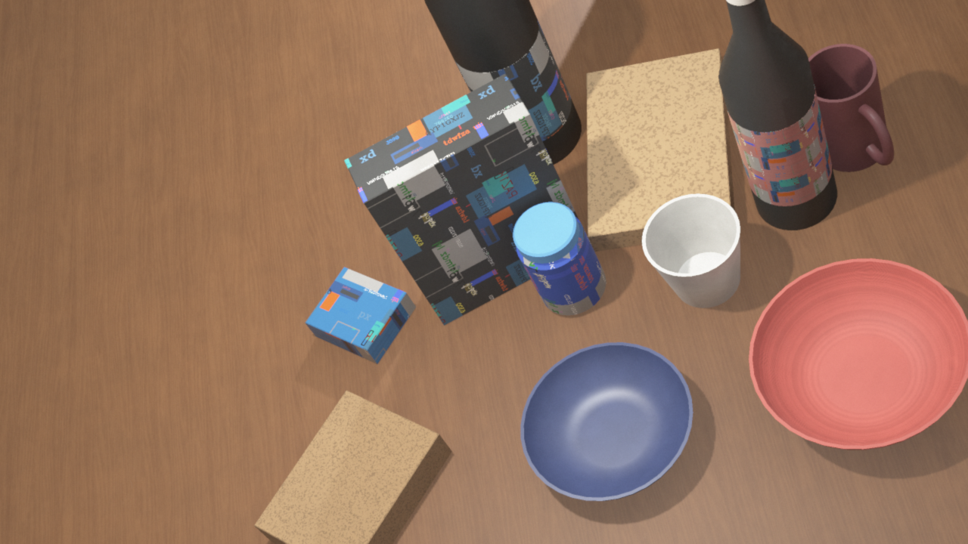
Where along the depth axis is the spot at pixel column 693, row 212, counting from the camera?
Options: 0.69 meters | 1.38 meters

1.38 meters

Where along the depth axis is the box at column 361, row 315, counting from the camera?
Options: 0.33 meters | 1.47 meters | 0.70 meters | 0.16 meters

1.47 meters

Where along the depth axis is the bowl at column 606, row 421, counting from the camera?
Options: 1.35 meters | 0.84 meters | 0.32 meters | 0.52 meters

1.35 meters

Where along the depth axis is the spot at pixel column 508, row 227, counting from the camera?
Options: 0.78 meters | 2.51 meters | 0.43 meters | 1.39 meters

1.39 meters

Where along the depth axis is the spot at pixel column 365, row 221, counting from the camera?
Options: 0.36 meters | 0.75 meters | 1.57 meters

1.57 meters

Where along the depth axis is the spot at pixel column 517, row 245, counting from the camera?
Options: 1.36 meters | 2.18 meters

1.36 meters

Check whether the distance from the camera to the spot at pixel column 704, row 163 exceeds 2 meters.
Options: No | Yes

No

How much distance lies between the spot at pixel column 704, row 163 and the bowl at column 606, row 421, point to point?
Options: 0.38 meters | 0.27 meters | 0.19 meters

0.27 meters

